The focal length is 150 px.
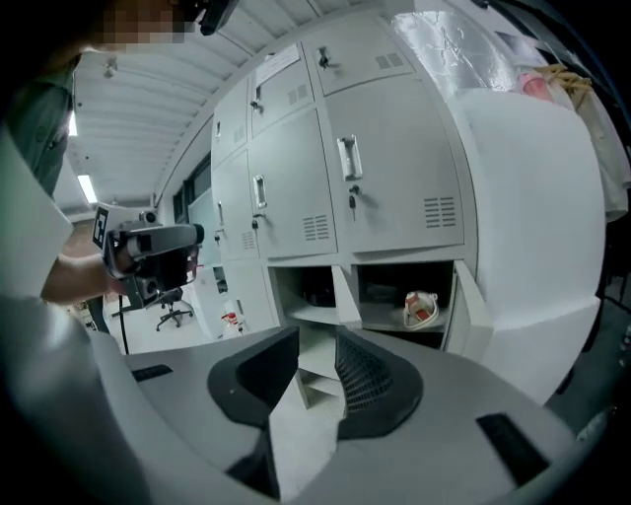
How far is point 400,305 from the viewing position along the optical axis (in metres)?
0.479

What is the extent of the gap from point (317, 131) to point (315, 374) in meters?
1.053

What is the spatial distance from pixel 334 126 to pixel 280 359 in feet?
1.443

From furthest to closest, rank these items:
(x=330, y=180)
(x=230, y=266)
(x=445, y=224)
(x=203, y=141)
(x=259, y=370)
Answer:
(x=203, y=141) → (x=230, y=266) → (x=330, y=180) → (x=445, y=224) → (x=259, y=370)

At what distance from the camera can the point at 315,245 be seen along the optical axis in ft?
1.294

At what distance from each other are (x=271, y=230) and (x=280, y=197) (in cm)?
10.3

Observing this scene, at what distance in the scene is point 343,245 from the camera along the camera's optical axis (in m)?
0.363

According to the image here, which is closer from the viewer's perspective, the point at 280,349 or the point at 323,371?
the point at 280,349

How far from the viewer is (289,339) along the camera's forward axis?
89mm

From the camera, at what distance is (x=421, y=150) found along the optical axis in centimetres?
23.5

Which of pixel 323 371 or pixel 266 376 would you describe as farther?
pixel 323 371

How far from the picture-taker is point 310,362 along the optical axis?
0.505 metres

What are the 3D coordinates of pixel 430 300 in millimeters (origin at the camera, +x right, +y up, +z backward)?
(321, -135, -348)

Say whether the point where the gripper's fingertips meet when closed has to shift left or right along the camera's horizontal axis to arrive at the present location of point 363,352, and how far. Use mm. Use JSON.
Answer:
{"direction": "right", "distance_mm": 34}

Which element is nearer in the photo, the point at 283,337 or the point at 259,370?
the point at 259,370

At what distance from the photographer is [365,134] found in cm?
27.5

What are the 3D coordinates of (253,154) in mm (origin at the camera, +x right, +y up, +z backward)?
(-215, 341, -442)

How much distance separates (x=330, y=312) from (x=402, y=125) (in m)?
0.533

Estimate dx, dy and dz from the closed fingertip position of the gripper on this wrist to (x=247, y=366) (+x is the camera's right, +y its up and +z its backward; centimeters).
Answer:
(-2.4, 0.2, 5.2)

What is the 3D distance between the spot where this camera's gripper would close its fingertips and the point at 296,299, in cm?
49.7

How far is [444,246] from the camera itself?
25.7 centimetres

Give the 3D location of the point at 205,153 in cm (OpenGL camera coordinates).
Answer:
(-173.4, 156.0, -177.1)

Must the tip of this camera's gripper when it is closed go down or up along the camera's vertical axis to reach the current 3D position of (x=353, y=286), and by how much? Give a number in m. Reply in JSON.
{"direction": "down", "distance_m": 0.035}

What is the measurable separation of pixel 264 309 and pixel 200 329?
1.979 metres

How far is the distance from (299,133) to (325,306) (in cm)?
54.1

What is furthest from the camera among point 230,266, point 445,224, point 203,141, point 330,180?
point 203,141

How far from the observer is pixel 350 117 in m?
0.280
